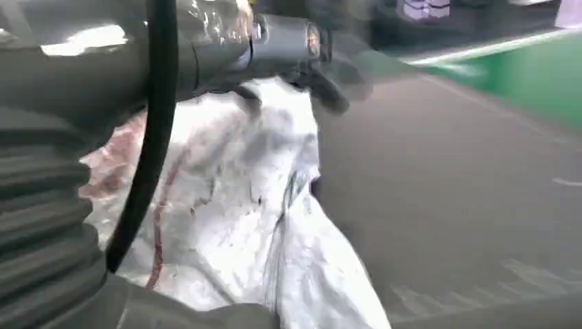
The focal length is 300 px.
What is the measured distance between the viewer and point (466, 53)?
78.7cm
